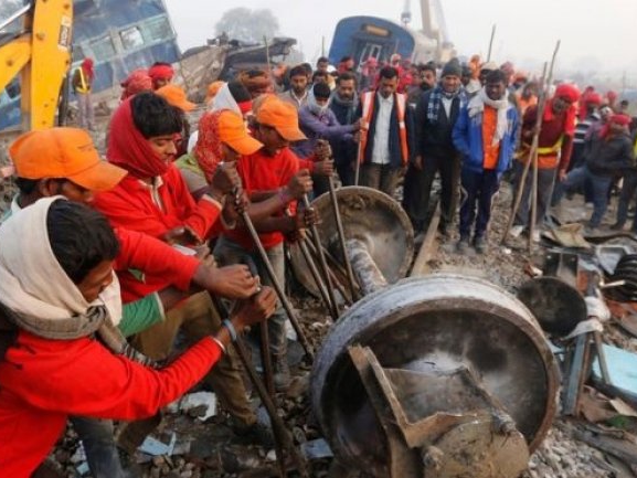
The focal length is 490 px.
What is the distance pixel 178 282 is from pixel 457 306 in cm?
126

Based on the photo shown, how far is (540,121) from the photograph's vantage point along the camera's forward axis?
6.58 meters

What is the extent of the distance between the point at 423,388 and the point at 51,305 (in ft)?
4.87

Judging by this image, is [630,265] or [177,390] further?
[630,265]

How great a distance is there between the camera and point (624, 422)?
345 centimetres

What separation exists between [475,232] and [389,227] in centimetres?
225

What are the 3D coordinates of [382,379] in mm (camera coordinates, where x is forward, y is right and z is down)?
(1891, 247, 543)

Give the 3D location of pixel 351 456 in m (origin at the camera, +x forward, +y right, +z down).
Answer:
(2.30, 0.15, 1.02)

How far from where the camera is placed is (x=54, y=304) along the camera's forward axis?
1305mm

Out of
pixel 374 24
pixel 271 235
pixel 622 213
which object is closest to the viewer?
pixel 271 235

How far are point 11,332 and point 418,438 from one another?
1.40 metres

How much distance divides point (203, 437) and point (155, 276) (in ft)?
4.44

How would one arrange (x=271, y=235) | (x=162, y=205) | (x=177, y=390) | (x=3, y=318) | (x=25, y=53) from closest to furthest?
(x=3, y=318), (x=177, y=390), (x=162, y=205), (x=271, y=235), (x=25, y=53)

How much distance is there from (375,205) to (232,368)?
2.37 metres

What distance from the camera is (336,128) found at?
18.9ft

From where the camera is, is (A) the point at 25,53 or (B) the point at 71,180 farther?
(A) the point at 25,53

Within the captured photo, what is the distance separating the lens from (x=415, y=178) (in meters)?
6.72

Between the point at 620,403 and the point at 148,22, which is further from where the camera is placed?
the point at 148,22

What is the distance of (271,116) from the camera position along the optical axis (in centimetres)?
315

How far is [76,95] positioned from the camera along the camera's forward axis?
1305cm

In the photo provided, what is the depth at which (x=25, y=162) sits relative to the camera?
207cm

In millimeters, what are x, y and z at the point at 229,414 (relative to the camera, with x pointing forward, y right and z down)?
(3290, -609, 1192)

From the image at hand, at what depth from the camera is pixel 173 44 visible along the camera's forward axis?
20.5 m
